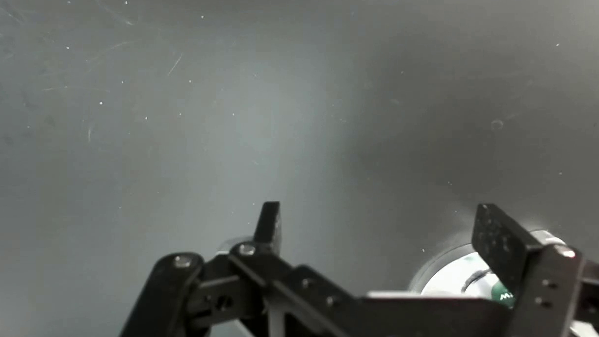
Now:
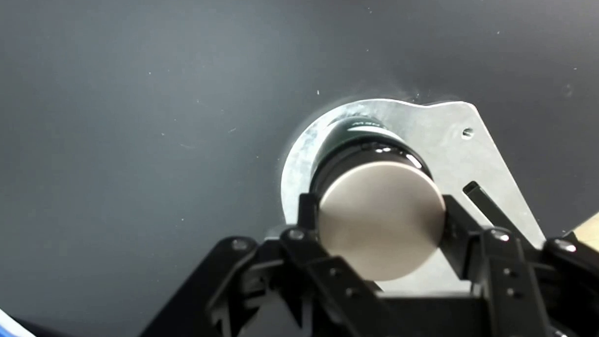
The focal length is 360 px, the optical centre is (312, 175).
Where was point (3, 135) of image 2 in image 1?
hidden
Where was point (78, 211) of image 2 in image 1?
out of view
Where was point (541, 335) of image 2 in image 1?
on the gripper
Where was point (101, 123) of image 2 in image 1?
hidden
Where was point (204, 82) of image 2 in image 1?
[330, 262]
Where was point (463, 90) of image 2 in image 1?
[543, 219]
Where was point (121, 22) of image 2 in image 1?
hidden
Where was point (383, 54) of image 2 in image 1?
[469, 210]
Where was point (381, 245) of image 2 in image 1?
out of view
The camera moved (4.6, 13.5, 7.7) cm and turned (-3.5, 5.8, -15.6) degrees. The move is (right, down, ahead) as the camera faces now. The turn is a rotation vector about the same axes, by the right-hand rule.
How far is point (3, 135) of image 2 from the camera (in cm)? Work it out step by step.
Same point in image 1: hidden, so can't triangulate
Estimated depth ≈ 30.5 cm
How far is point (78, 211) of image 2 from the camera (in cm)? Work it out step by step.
Same point in image 1: out of view, so can't triangulate
Estimated depth ≈ 32.1 cm
